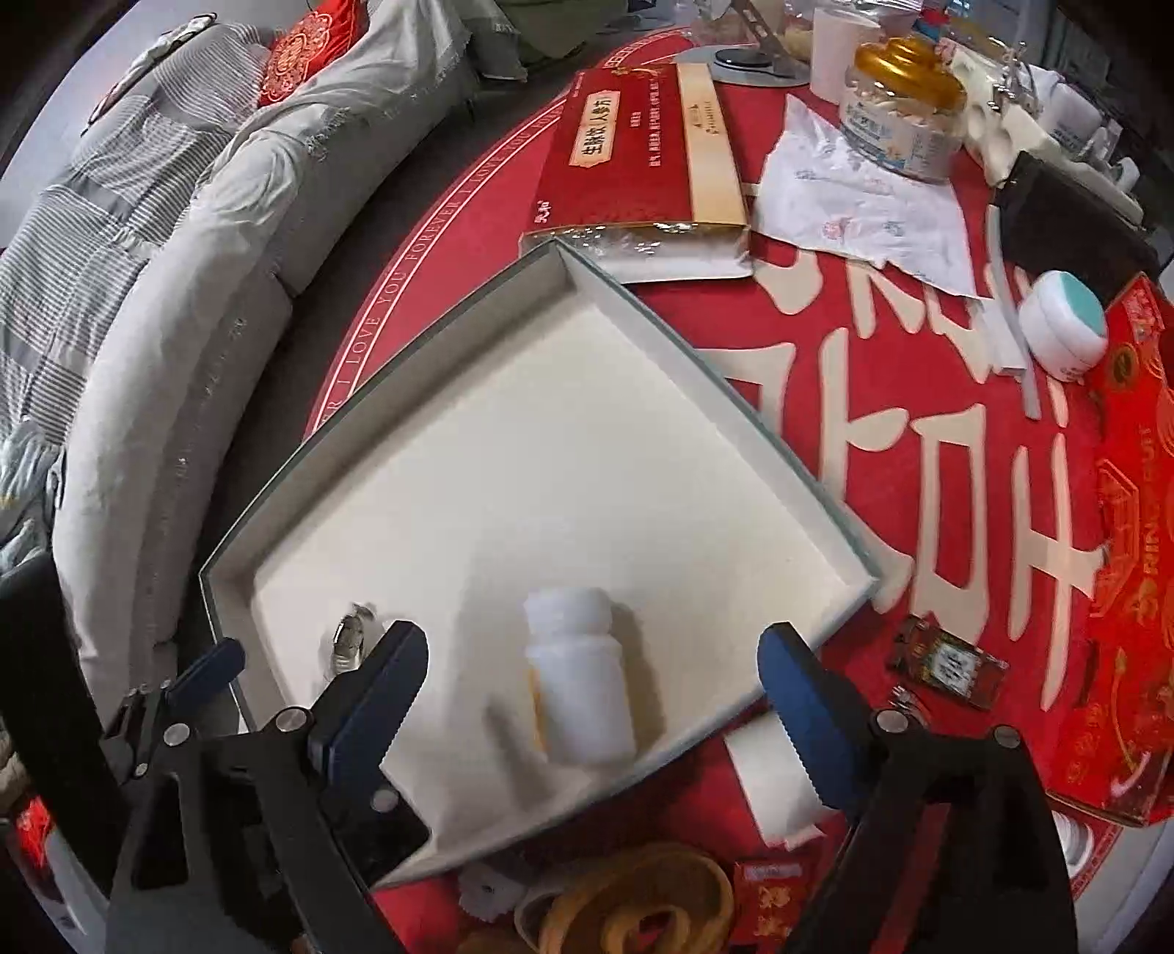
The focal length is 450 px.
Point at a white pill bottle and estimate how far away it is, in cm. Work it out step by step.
Pixel: (580, 683)
Opposite edges: (532, 685), (625, 671)
Apparent span = sqrt((625 - 532)^2 + (685 - 671)^2) = 94 px
Actual span: about 3.2 cm
Depth = focal length * actual span / apparent span = 450 * 3.2 / 94 = 15.3 cm
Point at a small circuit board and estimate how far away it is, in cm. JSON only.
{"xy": [947, 668], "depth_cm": 13.7}
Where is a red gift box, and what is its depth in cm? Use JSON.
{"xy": [639, 155], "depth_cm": 22.5}
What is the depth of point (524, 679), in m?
0.179
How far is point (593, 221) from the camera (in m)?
0.213
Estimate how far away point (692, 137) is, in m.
0.223
